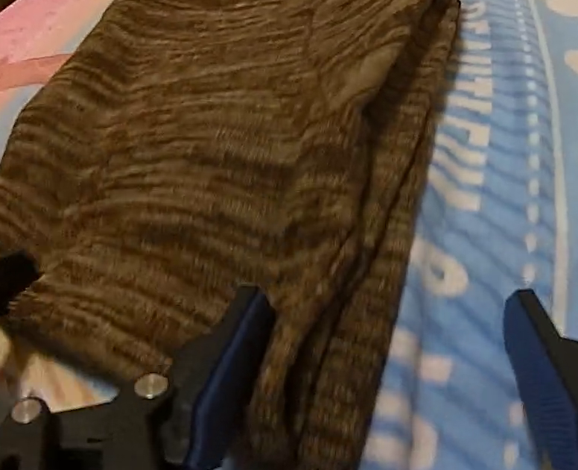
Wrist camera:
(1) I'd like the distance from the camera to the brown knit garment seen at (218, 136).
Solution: The camera is separated from the brown knit garment seen at (218, 136) by 15.9 centimeters.
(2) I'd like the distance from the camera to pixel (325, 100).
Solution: The camera is separated from pixel (325, 100) by 14.6 centimeters.
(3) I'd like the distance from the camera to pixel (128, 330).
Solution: The camera is separated from pixel (128, 330) by 13.3 centimeters.
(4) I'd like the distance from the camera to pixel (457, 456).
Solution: The camera is separated from pixel (457, 456) by 9.5 centimeters.
